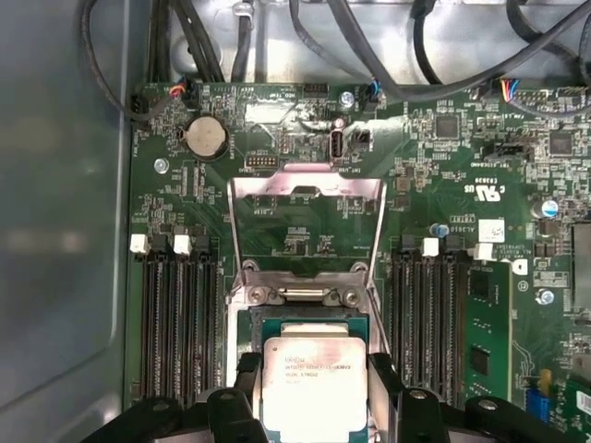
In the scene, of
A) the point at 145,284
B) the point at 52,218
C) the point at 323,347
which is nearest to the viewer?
the point at 52,218

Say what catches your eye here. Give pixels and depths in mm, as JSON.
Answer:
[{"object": "coin battery", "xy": [205, 137], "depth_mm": 183}, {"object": "cover", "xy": [305, 178], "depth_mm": 139}, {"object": "chip", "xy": [314, 392], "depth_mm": 152}, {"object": "socket", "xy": [249, 329], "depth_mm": 181}]

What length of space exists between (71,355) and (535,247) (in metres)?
0.22

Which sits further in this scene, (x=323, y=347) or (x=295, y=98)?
(x=295, y=98)

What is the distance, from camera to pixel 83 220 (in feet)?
0.50

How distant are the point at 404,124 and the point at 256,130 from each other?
7.6 centimetres

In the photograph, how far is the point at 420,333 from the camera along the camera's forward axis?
18.0cm

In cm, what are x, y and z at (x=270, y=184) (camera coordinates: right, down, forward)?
(-0.9, -1.6, 14.0)

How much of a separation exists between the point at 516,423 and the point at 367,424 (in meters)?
0.07

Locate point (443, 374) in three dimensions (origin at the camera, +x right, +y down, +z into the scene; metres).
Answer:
(0.074, 0.073, 0.178)

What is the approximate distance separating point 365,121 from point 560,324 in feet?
0.46

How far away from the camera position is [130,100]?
186 millimetres

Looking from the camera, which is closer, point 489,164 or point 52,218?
point 52,218

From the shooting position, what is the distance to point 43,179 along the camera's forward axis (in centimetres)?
12.9

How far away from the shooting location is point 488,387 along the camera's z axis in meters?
0.16

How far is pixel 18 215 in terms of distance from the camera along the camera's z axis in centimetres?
11.7

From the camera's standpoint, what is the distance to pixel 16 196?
4.58 inches

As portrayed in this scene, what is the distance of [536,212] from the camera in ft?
0.59
